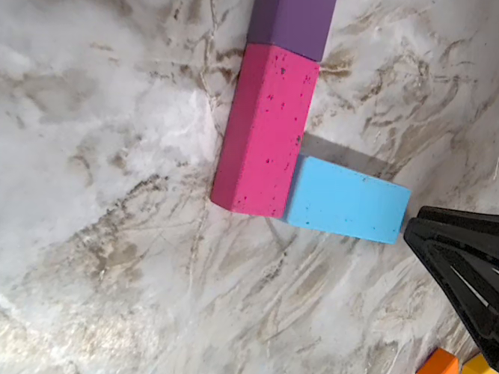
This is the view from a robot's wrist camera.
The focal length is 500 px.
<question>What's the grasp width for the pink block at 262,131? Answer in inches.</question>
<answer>I'd say 1.2 inches.</answer>
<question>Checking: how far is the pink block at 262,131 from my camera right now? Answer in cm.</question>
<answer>Close to 19.1 centimetres.</answer>
